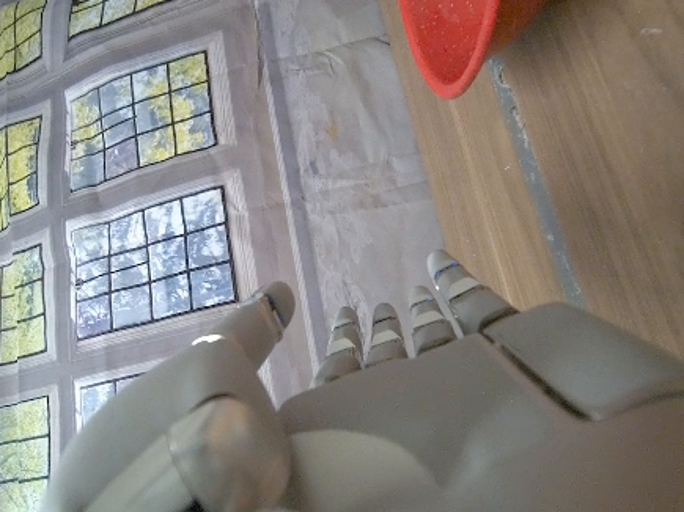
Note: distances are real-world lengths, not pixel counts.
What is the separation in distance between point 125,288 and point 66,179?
0.22 meters

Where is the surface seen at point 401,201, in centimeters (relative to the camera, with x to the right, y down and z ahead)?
(8.4, -7.0, 50.7)

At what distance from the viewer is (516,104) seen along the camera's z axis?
0.771ft

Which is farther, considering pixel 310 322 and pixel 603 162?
pixel 310 322

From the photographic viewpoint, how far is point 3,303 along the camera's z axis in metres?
0.59

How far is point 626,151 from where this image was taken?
0.514ft

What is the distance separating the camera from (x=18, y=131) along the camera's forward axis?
0.62m

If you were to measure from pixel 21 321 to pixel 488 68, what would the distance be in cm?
73.2

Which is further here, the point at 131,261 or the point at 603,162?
the point at 131,261

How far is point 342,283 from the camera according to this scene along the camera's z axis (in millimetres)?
483

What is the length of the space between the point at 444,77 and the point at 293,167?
0.35 meters

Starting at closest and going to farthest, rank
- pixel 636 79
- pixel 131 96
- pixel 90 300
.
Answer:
pixel 636 79 < pixel 90 300 < pixel 131 96

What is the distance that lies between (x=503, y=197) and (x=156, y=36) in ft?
2.06

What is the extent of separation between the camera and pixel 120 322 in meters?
0.50

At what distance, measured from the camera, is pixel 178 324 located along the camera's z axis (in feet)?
1.60

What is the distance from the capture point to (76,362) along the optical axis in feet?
1.66

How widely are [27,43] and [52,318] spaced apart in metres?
0.51

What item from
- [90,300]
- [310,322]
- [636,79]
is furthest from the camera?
[90,300]

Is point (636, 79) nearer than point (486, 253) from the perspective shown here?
Yes

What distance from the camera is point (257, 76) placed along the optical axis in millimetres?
561

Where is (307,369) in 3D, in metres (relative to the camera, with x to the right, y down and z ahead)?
(-0.048, 0.142, 0.463)

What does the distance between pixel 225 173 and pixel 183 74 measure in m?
0.19

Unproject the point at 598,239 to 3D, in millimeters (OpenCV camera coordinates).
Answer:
(131, -7, 186)
